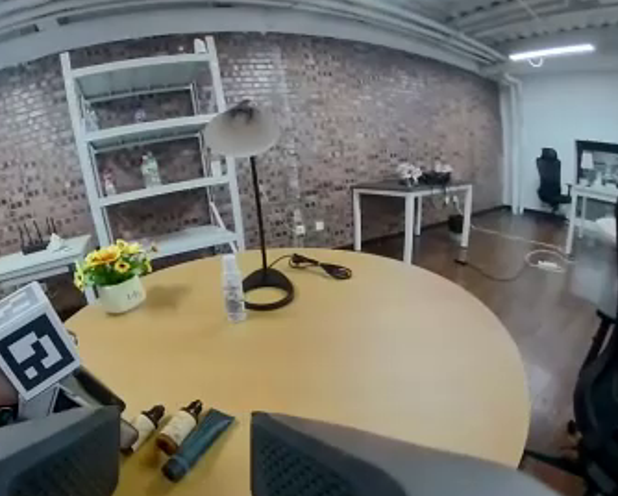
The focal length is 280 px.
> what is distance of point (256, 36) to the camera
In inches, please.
96.6 in
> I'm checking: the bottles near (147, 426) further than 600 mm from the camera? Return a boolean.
False
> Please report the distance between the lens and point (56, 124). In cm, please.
158.3 cm
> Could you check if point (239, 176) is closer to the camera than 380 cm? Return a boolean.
True
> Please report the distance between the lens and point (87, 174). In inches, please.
52.0 in
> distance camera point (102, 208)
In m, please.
1.857 m
